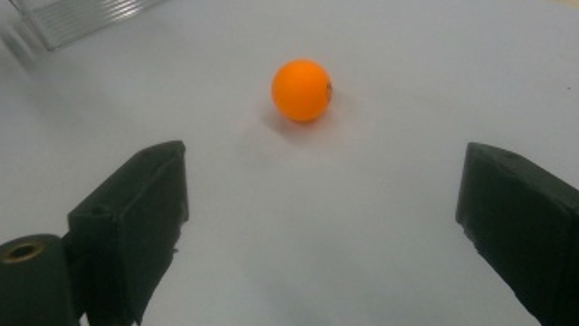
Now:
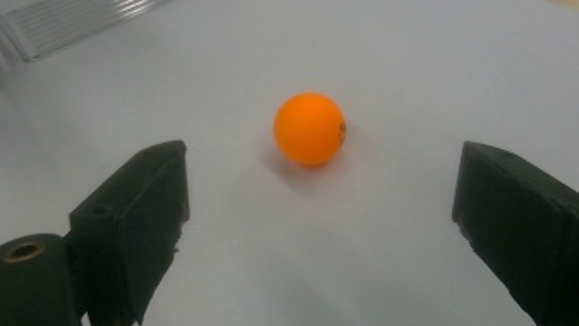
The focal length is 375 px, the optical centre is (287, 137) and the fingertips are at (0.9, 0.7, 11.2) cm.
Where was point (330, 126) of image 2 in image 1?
[319, 85]
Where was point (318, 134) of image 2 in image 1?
[309, 93]
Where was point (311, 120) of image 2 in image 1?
[303, 81]
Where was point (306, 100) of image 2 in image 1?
[299, 65]
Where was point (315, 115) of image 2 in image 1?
[306, 77]
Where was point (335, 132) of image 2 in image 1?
[323, 91]
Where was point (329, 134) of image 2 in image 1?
[318, 93]
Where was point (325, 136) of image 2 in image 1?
[315, 94]
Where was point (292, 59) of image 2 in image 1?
[286, 41]
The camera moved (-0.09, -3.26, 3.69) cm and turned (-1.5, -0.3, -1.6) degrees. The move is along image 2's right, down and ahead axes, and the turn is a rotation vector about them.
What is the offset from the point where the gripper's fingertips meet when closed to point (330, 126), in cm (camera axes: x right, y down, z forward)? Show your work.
Match in image 1: (319, 85)
Lens distortion: small
Without the rotation = (319, 85) rotated by (1.5, 0.3, 1.6) degrees = (323, 76)
Disparity in y = 76 - 126 = -50 px
Pixels from centre = 76 - 137 = -61 px
Depth = (focal length * move down - pixels from centre * move ahead) / disparity = (375 * (-3.26) - (-61) * 3.69) / (-50) = (-1222.5 - (-225.09)) / (-50) = -997.41 / (-50) = 19.9 cm
Right of the camera = (x - centre x) * depth / focal length = (330 - 287) * 19.9 / 375 = 2.3 cm
Down from the camera = (y - centre y) * depth / focal length = (126 - 137) * 19.9 / 375 = -0.6 cm
Offset = (right, down, depth) - fingertips = (2.3, -0.6, 19.9) - (0.9, 0.7, 11.2) = (1.4, -1.3, 8.7) cm
If I closed now, would that point be between the fingertips? no
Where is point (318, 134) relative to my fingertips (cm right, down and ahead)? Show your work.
Match in image 1: (309, 93)
Lens distortion: small
Without the rotation = (309, 93) rotated by (1.5, 0.3, 1.6) degrees = (312, 84)
Disparity in y = 84 - 134 = -50 px
Pixels from centre = 84 - 137 = -53 px
Depth = (focal length * move down - pixels from centre * move ahead) / disparity = (375 * (-3.26) - (-53) * 3.69) / (-50) = (-1222.5 - (-195.57)) / (-50) = -1026.93 / (-50) = 20.5 cm
Right of the camera = (x - centre x) * depth / focal length = (318 - 287) * 20.5 / 375 = 1.7 cm
Down from the camera = (y - centre y) * depth / focal length = (134 - 137) * 20.5 / 375 = -0.2 cm
Offset = (right, down, depth) - fingertips = (1.7, -0.2, 20.5) - (0.9, 0.7, 11.2) = (0.8, -0.9, 9.3) cm
If I closed now, would that point be between the fingertips? no
